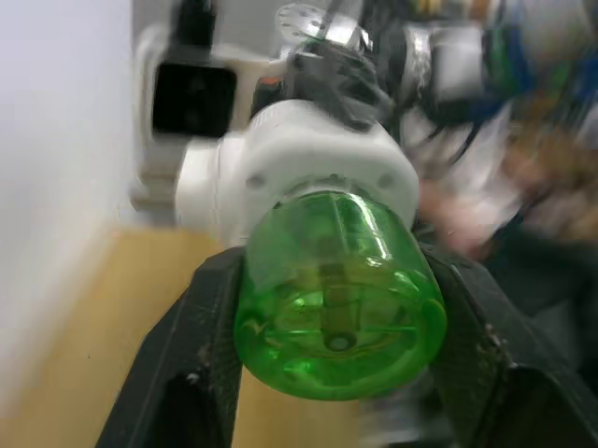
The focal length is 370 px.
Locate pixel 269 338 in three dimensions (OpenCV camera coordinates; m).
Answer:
(-0.005, 0.023, 0.072)

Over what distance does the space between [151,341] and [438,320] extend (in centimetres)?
5.3

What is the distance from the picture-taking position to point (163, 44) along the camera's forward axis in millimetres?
170

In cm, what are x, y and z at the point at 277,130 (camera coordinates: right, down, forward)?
(-0.5, -2.6, 10.4)

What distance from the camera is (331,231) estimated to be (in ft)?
0.251

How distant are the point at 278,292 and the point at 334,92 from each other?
0.230 ft

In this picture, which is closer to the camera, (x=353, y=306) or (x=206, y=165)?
(x=353, y=306)

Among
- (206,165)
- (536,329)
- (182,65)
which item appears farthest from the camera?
(182,65)

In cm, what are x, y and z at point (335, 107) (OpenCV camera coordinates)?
(1.2, -3.4, 10.7)

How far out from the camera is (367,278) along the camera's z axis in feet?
0.220

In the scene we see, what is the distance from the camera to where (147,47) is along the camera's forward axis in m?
0.170

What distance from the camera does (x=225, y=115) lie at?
0.175 meters

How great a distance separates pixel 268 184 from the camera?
102 millimetres

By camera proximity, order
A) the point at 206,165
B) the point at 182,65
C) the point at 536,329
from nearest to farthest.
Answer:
the point at 536,329, the point at 206,165, the point at 182,65

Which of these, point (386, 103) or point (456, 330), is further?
point (386, 103)

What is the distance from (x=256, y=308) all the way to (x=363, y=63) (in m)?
0.102

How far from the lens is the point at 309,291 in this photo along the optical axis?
2.68 inches

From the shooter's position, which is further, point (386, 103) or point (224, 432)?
point (386, 103)

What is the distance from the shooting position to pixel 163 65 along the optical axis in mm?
161

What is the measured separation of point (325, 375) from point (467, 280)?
35 mm

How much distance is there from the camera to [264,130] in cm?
10.7

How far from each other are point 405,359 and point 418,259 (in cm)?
2.1

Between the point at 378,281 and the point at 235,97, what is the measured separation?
0.135 meters
